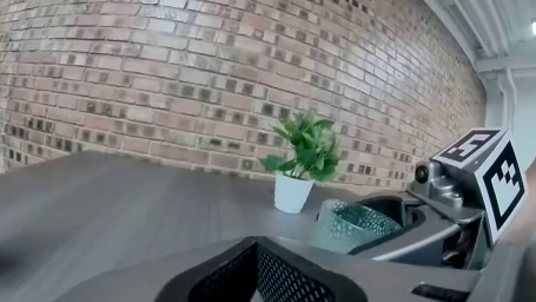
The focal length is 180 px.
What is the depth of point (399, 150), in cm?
94.2
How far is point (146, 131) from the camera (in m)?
0.615
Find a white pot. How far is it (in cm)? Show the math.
Position in the image: (291, 194)
Endpoints: (275, 191), (306, 197)
Size in pixels = sqrt((306 - 275)**2 + (197 - 191)**2) = 32 px
Actual size ~ 8.5 cm
Depth = focal length * actual size / size in pixels = 180 * 8.5 / 32 = 47.8 cm
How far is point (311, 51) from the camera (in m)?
0.730
